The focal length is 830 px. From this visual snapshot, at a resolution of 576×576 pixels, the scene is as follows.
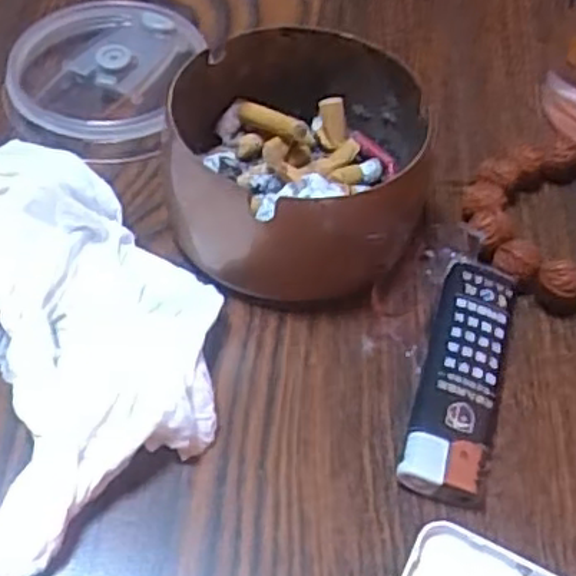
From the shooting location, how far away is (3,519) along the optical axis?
8.47 inches

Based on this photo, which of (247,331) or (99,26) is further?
(99,26)

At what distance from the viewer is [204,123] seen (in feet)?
0.985

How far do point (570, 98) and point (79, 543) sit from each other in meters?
0.256

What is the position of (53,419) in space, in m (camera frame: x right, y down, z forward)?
(-0.065, 0.036, 0.227)

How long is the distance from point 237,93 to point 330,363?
108mm

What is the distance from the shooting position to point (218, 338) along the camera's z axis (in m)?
0.266

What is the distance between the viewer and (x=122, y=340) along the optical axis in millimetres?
246

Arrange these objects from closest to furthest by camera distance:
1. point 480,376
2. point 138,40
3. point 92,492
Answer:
1. point 92,492
2. point 480,376
3. point 138,40

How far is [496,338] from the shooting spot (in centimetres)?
26.0

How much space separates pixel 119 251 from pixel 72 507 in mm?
89

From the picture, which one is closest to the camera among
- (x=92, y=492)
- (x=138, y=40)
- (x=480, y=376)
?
(x=92, y=492)

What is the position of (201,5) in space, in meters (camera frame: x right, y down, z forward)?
(-0.040, -0.132, 0.380)

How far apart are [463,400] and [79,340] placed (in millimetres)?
115

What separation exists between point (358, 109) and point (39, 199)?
0.121 metres

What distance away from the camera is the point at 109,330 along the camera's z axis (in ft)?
0.816

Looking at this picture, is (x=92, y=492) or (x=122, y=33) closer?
(x=92, y=492)

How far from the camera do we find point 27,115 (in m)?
0.308

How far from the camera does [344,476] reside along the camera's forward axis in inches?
9.37

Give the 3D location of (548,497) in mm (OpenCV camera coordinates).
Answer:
(73, 59, 240)

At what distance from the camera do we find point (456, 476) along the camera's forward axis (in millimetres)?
231

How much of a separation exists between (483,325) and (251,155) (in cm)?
10.6

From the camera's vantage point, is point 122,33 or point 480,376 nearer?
point 480,376
